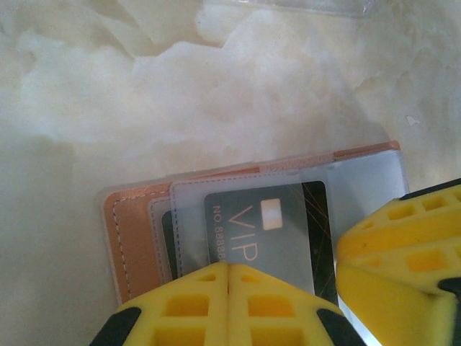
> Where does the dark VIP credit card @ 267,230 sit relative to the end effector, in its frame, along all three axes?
The move is 1.5 cm right, 0.7 cm up and 1.7 cm forward.
